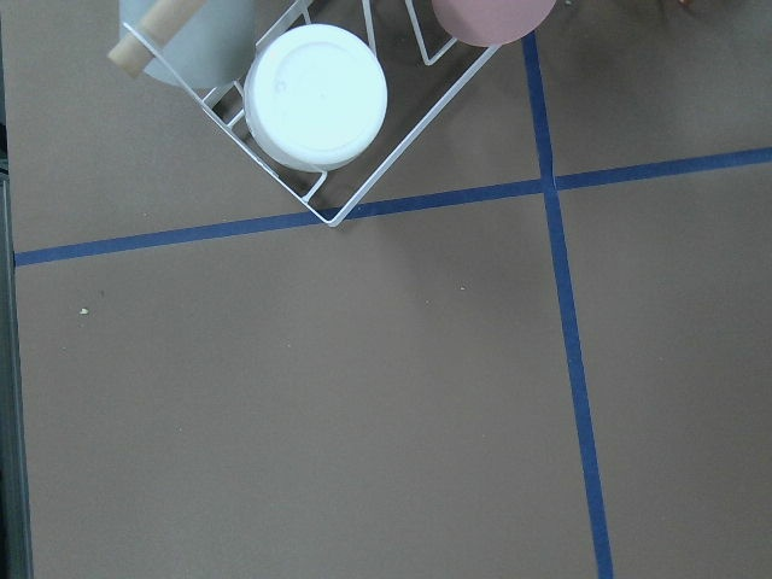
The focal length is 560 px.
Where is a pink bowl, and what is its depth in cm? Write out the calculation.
Pixel: (480, 23)
Opposite edges: (440, 23), (539, 23)
Span in the image = 539 − 440 = 99 px
Real span ≈ 5.8 cm
Depth = focal length × real span ÷ span in the image = 560 × 5.8 ÷ 99 = 32.8 cm
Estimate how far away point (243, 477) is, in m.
0.39
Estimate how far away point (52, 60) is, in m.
0.43
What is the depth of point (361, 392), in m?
0.39
